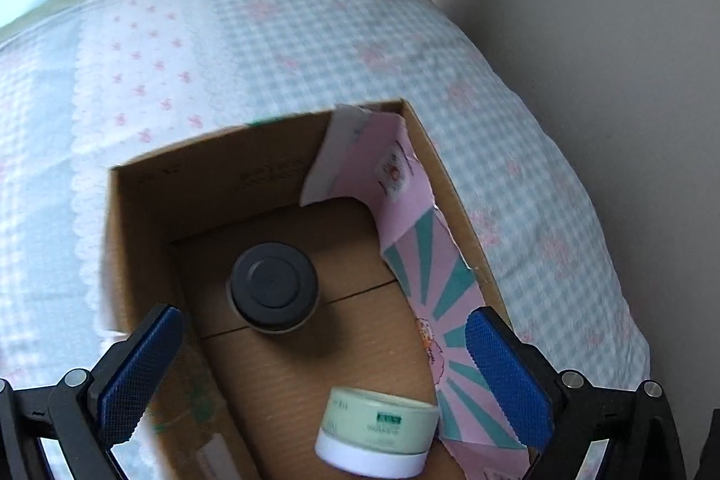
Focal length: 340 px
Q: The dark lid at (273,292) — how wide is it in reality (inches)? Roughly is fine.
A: 2 inches
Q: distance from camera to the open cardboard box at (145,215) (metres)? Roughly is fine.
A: 0.18 metres
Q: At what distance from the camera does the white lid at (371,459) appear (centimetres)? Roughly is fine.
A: 15 centimetres
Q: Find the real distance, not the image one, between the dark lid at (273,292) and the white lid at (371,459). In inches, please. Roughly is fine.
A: 4 inches
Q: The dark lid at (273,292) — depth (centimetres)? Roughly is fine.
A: 19 centimetres
